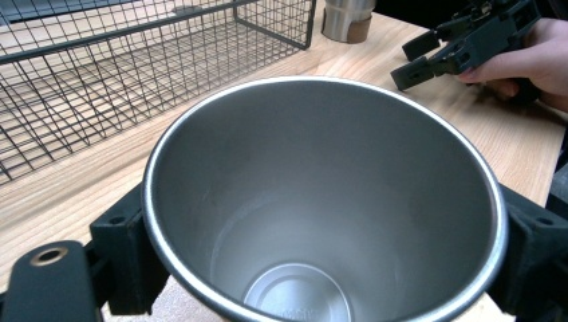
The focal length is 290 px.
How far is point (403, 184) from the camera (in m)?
0.091
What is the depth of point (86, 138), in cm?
23.7
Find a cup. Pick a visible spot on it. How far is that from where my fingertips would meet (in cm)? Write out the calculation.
Where the fingertips would meet: pixel (310, 177), depth ≈ 11.2 cm
Cup: pixel (322, 201), depth ≈ 12.0 cm
Forward = object depth - fingertip depth = 12.0 - 11.2 = 0.8 cm
Right of the fingertips ≈ 0.6 cm
Down from the fingertips ≈ 1.0 cm
Total distance = sqrt(forward^2 + right^2 + down^2) = sqrt(0.8^2 + 0.6^2 + 1.0^2) = 1.4 cm
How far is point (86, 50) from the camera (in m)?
0.346
